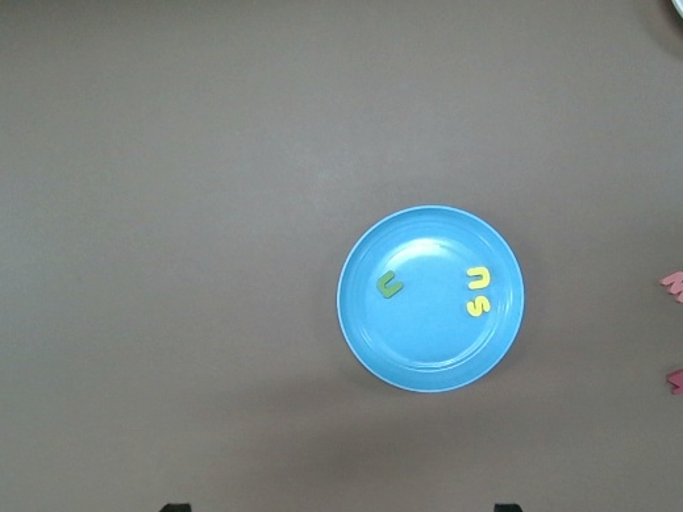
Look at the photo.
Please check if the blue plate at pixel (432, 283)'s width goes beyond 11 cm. yes
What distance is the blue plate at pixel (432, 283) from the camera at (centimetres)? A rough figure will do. 55 cm
